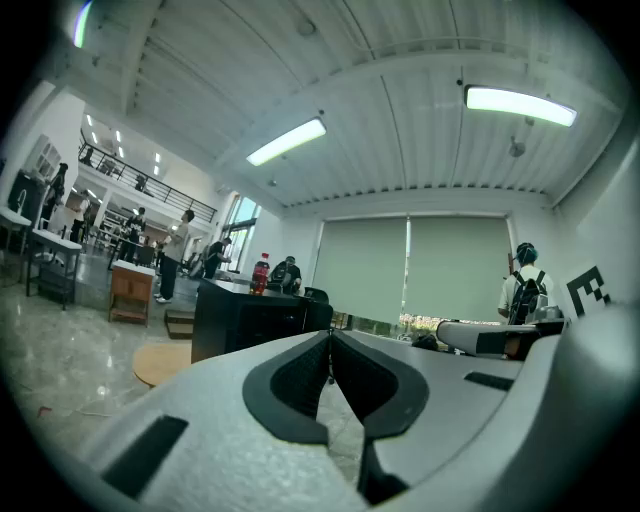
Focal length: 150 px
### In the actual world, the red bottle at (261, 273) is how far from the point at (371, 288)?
2.16 metres

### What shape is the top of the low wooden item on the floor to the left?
Rounded, like a disc

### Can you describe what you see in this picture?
A wide fisheye view past a gripper shows a bright, high-ceilinged workspace with several people, desks, large windows with pale green blinds, and a railed upper level.

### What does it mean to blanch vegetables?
Boil briefly, then cool in ice water

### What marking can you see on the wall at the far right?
It has a black and white blocky pattern, like a square printed marker.

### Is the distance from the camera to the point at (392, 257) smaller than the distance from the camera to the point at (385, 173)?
No

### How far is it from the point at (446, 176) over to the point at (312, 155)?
2.00 metres

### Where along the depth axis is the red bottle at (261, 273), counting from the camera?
0.54 metres

